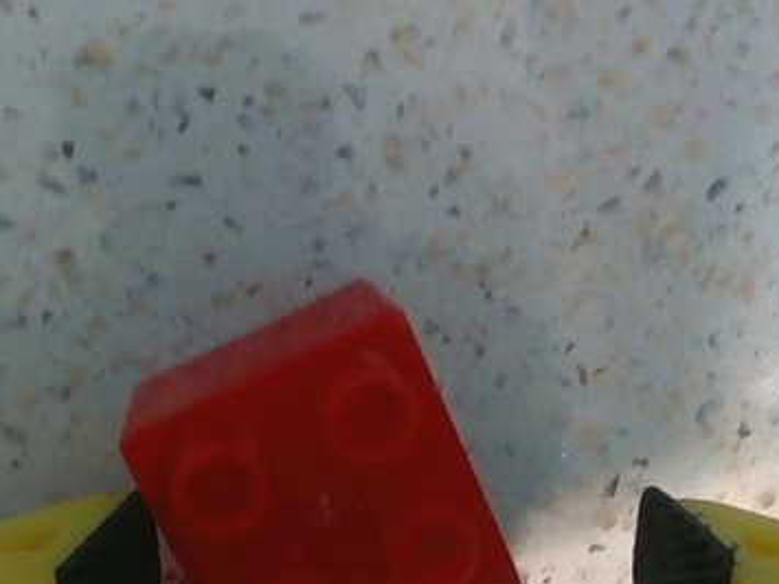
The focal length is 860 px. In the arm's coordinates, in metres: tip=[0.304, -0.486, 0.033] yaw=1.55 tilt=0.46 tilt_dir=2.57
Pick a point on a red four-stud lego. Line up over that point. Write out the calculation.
Red four-stud lego: pixel (321, 503)
Where the gripper would land: (397, 541)
Error right in the picture ≈ -0.009 m
Error up in the picture ≈ 0.006 m
Picture right, in the arm's axes = (cos(yaw), sin(yaw)) = (cos(1.55), sin(1.55)) = (0.021, 1.000)
Picture up, in the arm's axes = (-sin(yaw), cos(yaw)) = (-1.000, 0.021)
Move = error right · picture right + error up · picture up = -0.009 · (0.021, 1.000) + 0.006 · (-1.000, 0.021) = (-0.006, -0.009) m
Target = tip + move = (0.304, -0.486) + (-0.006, -0.009) = (0.298, -0.495) m
Length of the move = √((-0.006)² + (-0.009)²) = 0.011 m
Lined up before moving (within 0.02 m)? 0.011 < 0.02, so yes
